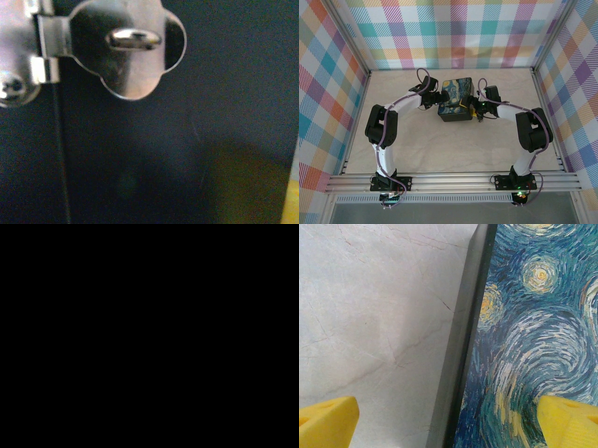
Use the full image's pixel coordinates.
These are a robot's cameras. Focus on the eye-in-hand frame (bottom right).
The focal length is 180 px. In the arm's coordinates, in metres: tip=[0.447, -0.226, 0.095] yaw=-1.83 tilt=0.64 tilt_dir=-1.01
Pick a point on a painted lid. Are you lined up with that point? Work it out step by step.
Painted lid: at (533, 326)
Going straight down, the gripper lands at: (447, 406)
Error right in the image ≈ 0.047 m
Error up in the image ≈ 0.040 m
Image right, in the arm's axes = (cos(yaw), sin(yaw)) = (cos(-1.83), sin(-1.83)) = (-0.256, -0.967)
Image up, in the arm's axes = (-sin(yaw), cos(yaw)) = (0.967, -0.256)
Move = error right * image right + error up * image up = 0.047 * (-0.256, -0.967) + 0.040 * (0.967, -0.256) = (0.027, -0.056) m
Goal = tip + move = (0.447, -0.226) + (0.027, -0.056) = (0.474, -0.282) m
Distance to move = sqrt(0.027^2 + (-0.056)^2) = 0.062 m
Lined up (within 0.02 m)? 0.062 >= 0.02, so no
